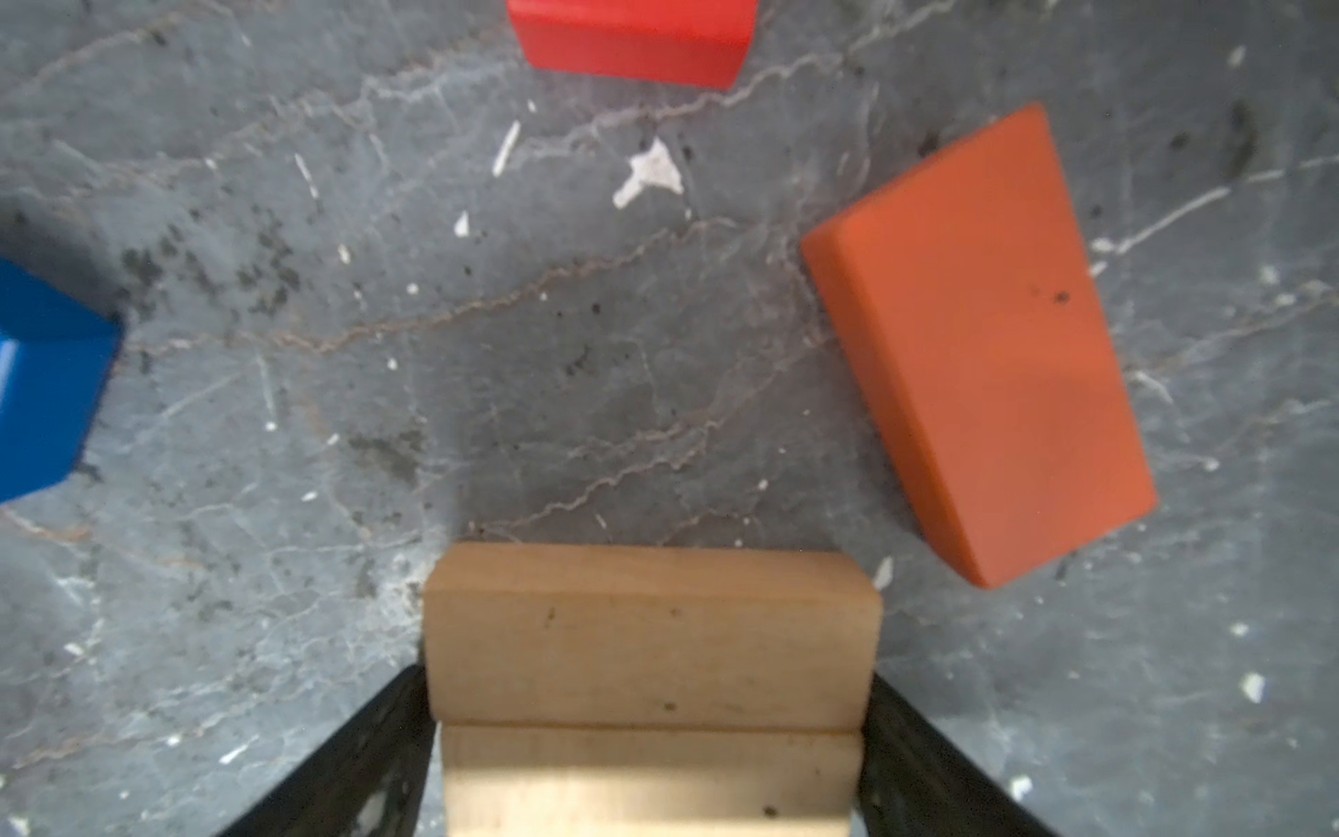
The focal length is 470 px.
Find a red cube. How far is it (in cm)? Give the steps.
Location: (583, 36)
Edge pixels: (521, 44), (749, 44)
Apparent size = 749 - 521 = 228 px
Physical size: about 3.0 cm
Distance from the camera = focal length * physical size / apparent size = 470 * 3.0 / 228 = 6.2 cm
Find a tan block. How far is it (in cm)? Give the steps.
Location: (565, 635)
Edge pixels: (424, 632), (876, 641)
Apparent size = sqrt((876 - 424)^2 + (641 - 632)^2) = 452 px
Physical size: about 7.3 cm
Distance from the camera = focal length * physical size / apparent size = 470 * 7.3 / 452 = 7.6 cm
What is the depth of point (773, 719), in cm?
7.8
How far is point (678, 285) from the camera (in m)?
0.078
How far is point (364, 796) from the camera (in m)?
0.070
